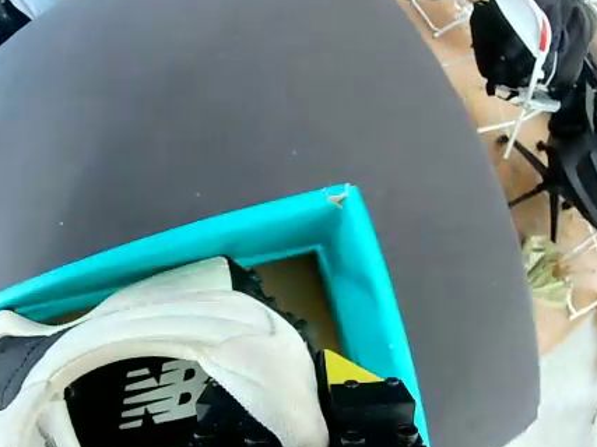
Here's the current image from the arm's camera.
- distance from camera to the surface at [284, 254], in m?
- Estimated at 0.232 meters.
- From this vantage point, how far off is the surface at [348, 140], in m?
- Somewhere near 0.287 meters.
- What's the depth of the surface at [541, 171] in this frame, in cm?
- Looks like 101.1 centimeters.
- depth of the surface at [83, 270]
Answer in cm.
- Around 11.3 centimeters.
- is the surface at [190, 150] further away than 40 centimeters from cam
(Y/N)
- N.
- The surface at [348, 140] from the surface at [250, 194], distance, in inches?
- That's roughly 4.4 inches.
